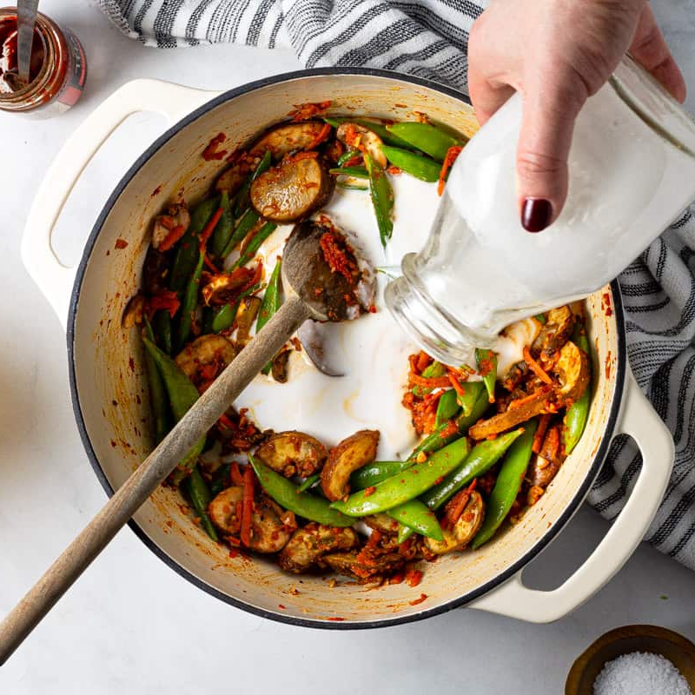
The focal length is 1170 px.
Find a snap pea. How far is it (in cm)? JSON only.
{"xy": [177, 399], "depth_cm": 62.2}
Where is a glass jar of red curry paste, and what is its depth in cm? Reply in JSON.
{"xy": [43, 69], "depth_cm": 62.4}
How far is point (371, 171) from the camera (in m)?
0.623
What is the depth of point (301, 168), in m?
0.623
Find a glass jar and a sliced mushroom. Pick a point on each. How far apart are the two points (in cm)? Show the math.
Glass jar: pixel (585, 235), depth ≈ 46.8 cm
Sliced mushroom: pixel (363, 564), depth ≈ 60.4 cm
Gap across the image ≈ 17.9 cm
Depth gap = 60.4 - 46.8 = 13.6 cm
Distance = √(gap across the image² + depth gap²) = √(17.9² + 13.6²) = 22.5 cm
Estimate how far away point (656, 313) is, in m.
0.612
